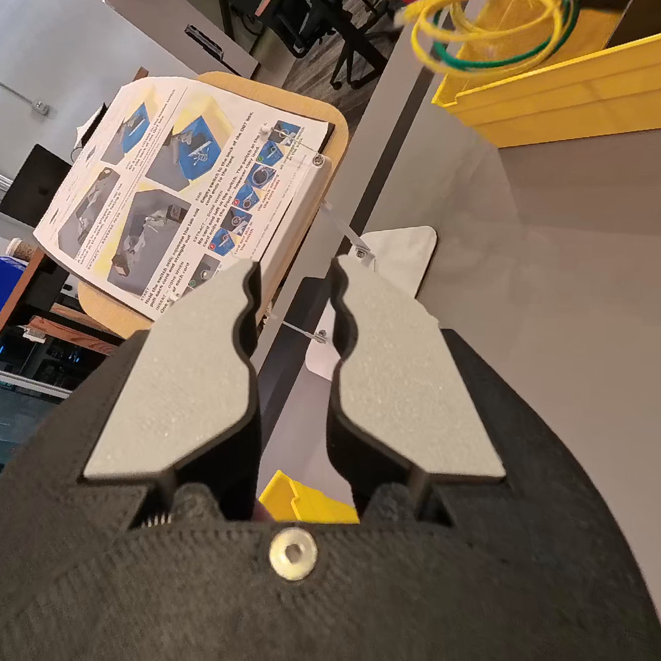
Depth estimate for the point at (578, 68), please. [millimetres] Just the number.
278

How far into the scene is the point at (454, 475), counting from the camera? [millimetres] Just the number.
67

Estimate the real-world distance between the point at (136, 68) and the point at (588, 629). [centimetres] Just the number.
528.2

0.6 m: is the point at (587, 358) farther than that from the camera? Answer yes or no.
no

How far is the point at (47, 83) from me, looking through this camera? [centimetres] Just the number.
337.2

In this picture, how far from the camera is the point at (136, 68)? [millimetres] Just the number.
3783

